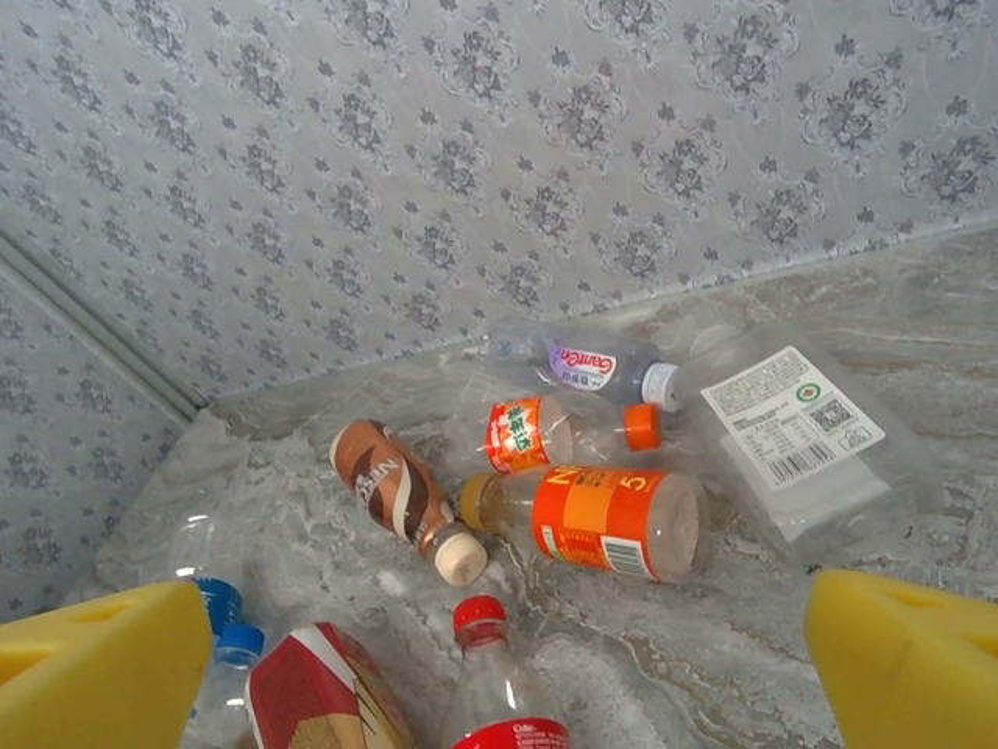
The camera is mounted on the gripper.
> If this shot were displayed mirrored, like a selfie preview, is the orange-labelled bottle near x=608, y=523 on the right or left of the brown-labelled bottle near x=387, y=487?
Left.
> If someone viewed this photo upside down, would the red-capped bottle near x=496, y=687 look lower than the orange-labelled bottle near x=608, y=523 to them?
No.
> If this photo were mirrored by mistake, on which side of the orange-labelled bottle near x=608, y=523 would the brown-labelled bottle near x=387, y=487 appear, left or right?
Right.
